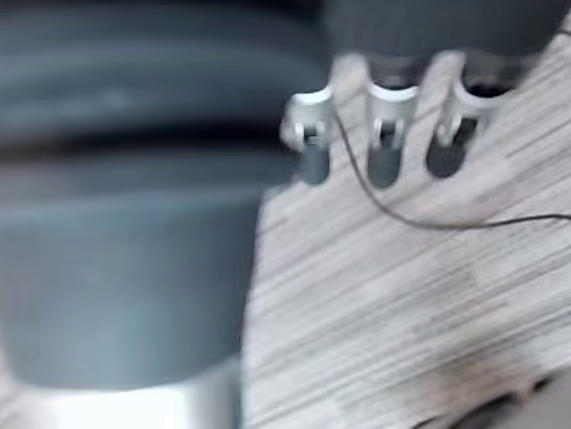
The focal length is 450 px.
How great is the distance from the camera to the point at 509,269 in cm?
50.8

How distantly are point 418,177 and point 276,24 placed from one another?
583mm

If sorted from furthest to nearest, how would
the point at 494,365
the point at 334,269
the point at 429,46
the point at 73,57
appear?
the point at 334,269 → the point at 494,365 → the point at 429,46 → the point at 73,57

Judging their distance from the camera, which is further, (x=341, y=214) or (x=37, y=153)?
(x=341, y=214)

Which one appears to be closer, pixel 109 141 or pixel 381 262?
pixel 109 141

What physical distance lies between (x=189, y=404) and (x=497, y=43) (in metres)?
0.07

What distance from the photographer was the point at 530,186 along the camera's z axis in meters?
0.52

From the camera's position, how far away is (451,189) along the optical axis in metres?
0.57

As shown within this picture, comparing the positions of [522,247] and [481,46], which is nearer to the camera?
[481,46]

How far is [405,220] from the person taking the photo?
591mm

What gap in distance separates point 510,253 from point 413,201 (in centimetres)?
14.2

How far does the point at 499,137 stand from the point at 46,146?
596mm

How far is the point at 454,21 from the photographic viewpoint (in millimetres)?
64

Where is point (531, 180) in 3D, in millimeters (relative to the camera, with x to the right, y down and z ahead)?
(293, -40, 525)

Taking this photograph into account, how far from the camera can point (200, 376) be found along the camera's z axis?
0.193 feet

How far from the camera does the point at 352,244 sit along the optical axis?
623 millimetres

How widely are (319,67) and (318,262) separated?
598 millimetres

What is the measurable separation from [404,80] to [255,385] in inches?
23.60

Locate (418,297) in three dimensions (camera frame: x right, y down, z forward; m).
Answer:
(0.171, 0.106, 0.554)

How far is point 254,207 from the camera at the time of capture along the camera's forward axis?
54mm

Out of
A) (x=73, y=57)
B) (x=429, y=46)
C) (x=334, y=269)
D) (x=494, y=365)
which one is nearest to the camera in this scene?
(x=73, y=57)

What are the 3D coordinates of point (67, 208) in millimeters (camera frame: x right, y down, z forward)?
(-21, 0, 46)

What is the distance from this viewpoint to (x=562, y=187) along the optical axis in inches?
19.88
